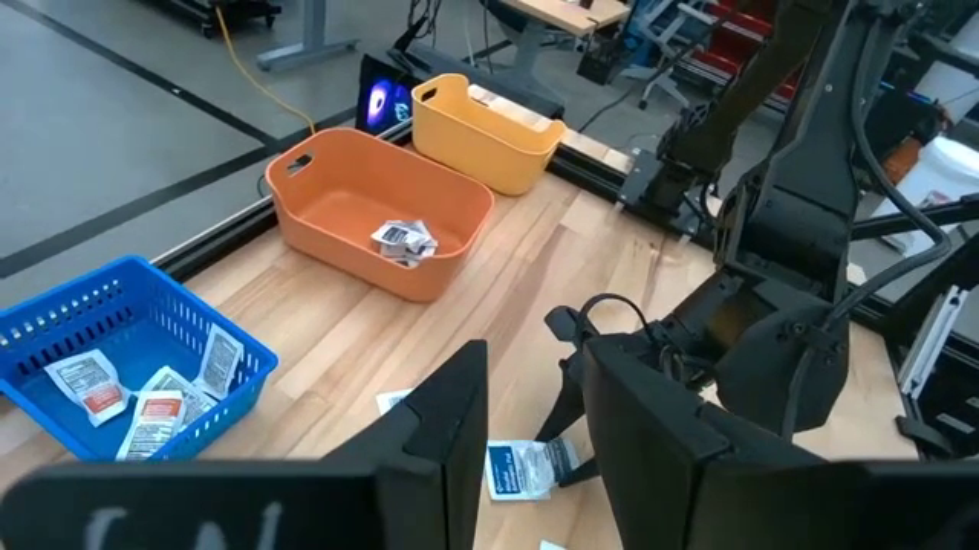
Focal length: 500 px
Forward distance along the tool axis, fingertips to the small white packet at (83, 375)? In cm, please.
around 20.5 cm
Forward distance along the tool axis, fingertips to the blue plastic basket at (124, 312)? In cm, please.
around 25.0 cm
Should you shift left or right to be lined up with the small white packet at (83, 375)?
left
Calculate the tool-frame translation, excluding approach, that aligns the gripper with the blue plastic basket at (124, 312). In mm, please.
297 mm left and 98 mm down
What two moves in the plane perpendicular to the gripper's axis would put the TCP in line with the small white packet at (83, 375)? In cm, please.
30.1 cm left and 12.7 cm down
